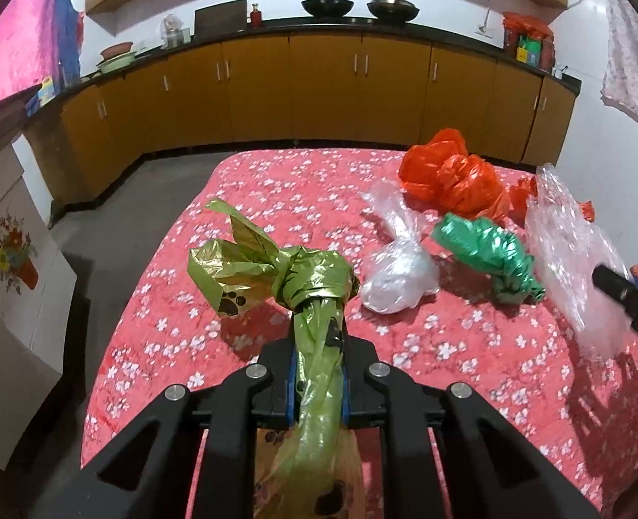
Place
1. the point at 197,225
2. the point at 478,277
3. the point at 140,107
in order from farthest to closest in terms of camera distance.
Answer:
1. the point at 140,107
2. the point at 197,225
3. the point at 478,277

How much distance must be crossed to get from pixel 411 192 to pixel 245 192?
17.9 cm

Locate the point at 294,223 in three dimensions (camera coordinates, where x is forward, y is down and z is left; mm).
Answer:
(241, -33, 23)

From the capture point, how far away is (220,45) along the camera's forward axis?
3.392ft

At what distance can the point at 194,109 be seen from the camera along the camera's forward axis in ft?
4.326

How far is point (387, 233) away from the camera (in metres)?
0.230

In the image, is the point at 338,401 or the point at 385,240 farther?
the point at 385,240

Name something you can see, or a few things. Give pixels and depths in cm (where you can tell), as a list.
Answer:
- red floral bedspread (302, 187): 28.6 cm
- shiny green bag (488, 252): 15.4 cm
- small clear bag (397, 274)

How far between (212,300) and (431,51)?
5.098 ft

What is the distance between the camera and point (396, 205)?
0.686 feet

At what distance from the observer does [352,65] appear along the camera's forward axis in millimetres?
1120

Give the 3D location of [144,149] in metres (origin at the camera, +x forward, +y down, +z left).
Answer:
(1.510, -0.790, 1.272)

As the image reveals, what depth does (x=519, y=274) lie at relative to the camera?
0.481ft

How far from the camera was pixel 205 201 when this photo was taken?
0.904ft

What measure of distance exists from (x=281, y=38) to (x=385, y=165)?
127.4cm

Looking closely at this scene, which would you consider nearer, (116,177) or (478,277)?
(478,277)

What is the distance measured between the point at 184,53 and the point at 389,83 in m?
1.194

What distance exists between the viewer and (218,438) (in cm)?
4.7
